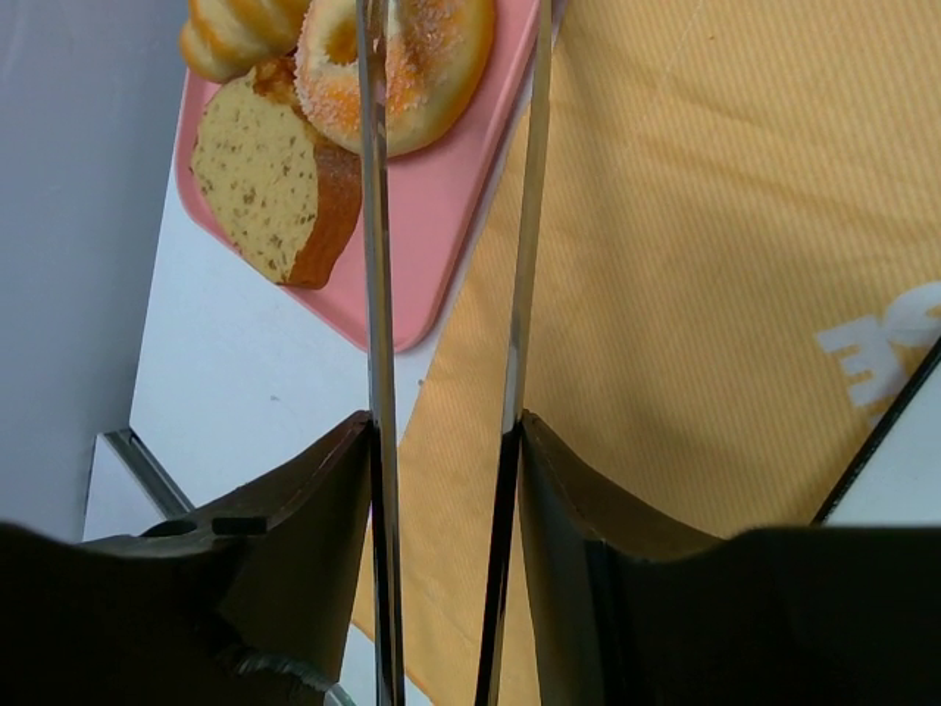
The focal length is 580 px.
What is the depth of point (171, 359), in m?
0.416
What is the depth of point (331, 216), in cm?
27.4
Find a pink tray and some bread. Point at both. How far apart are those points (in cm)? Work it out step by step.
Pink tray: at (435, 184), depth ≈ 25.4 cm
Bread: at (283, 190), depth ≈ 28.0 cm
Offset in the image plane ≈ 7.7 cm
Depth offset = 28.0 − 25.4 = 2.6 cm
Straight-line distance = √(offset in the image plane² + depth offset²) = √(7.7² + 2.6²) = 8.1 cm
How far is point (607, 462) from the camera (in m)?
0.222
